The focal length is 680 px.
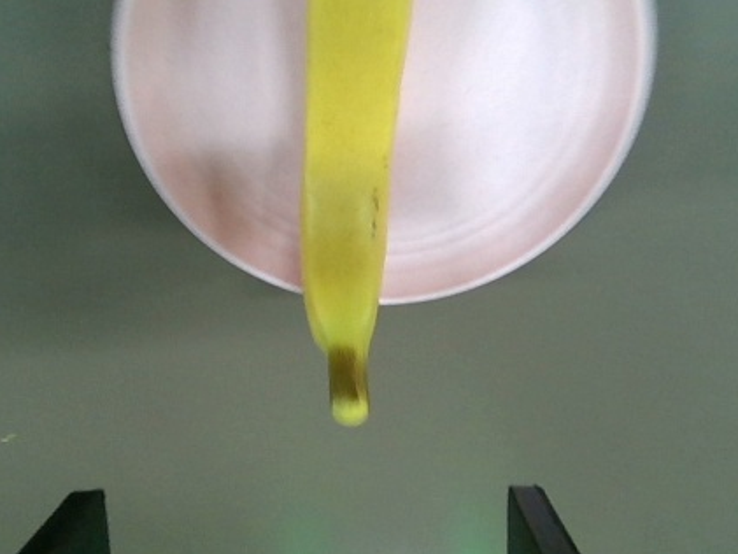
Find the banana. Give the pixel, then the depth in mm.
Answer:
(356,128), 247 mm

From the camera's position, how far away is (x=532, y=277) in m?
0.336

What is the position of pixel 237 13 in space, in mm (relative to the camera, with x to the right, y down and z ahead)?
(-49, -99, 249)

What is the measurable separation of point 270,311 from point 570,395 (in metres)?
0.176

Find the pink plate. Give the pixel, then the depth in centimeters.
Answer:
(525,95), 26.7 centimeters

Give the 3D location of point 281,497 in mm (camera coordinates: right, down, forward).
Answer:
(-58, 144, 447)

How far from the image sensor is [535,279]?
337mm

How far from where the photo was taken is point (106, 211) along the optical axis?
31.3 cm

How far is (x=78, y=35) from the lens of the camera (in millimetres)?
262

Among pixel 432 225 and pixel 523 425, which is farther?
pixel 523 425

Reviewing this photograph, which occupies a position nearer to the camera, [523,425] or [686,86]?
[686,86]

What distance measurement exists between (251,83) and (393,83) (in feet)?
0.195

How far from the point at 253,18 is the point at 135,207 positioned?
0.361ft

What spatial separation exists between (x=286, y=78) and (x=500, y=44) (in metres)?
0.084

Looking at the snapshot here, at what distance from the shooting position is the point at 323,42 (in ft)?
0.763

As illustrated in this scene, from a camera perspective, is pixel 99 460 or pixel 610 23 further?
pixel 99 460

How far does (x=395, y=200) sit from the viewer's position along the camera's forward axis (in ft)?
0.984

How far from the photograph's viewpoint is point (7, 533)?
0.475 m

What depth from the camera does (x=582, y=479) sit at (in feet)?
1.427
